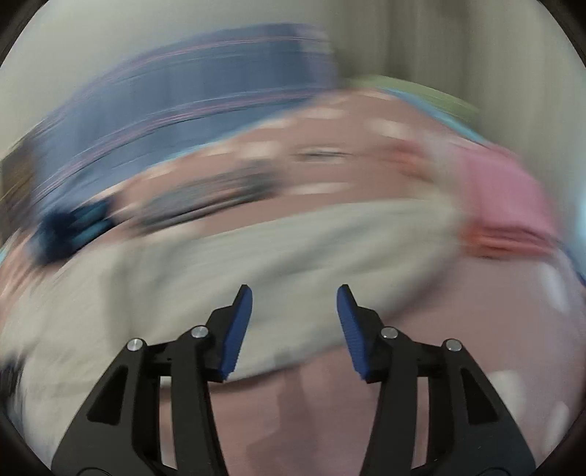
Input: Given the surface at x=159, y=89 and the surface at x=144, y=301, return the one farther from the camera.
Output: The surface at x=159, y=89
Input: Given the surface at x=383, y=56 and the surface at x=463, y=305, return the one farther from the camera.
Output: The surface at x=383, y=56
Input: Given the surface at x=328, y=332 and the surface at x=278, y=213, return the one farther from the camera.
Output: The surface at x=278, y=213
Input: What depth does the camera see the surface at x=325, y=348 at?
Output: 0.132 meters
